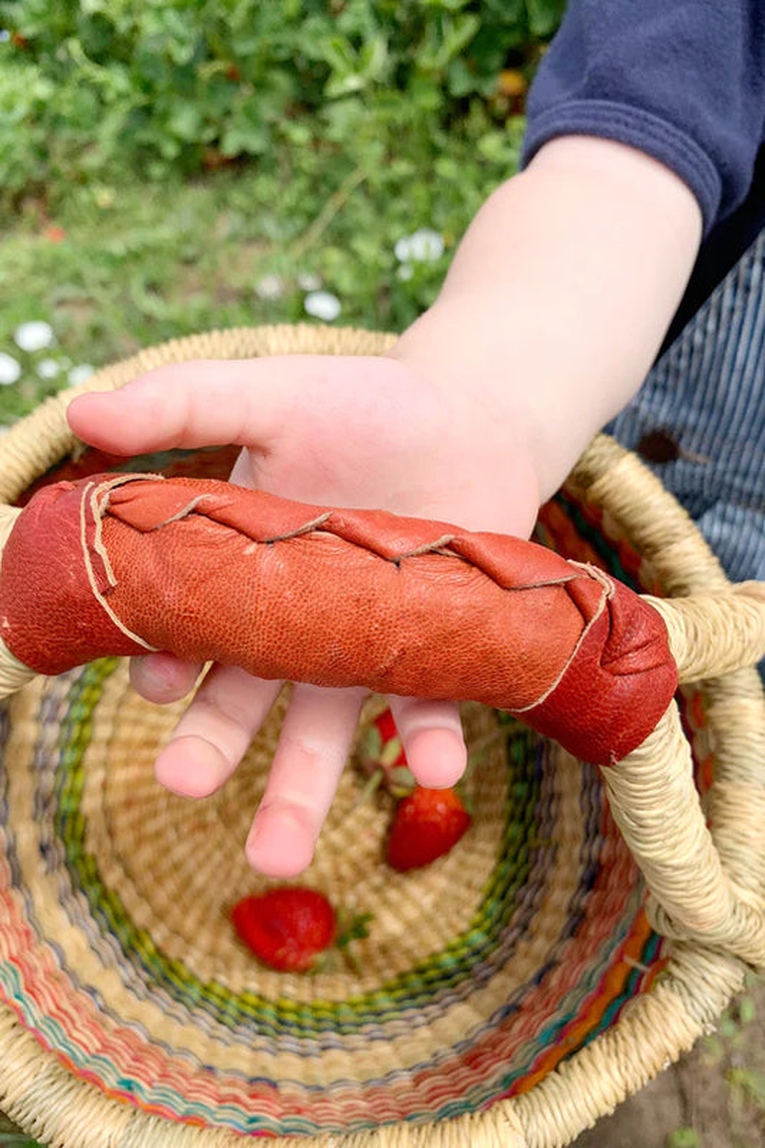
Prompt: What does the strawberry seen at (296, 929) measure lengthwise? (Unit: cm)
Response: 4.3 cm.

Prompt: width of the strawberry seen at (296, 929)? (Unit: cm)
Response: 2.7 cm.

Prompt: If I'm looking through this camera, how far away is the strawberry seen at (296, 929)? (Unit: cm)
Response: 42.5 cm.

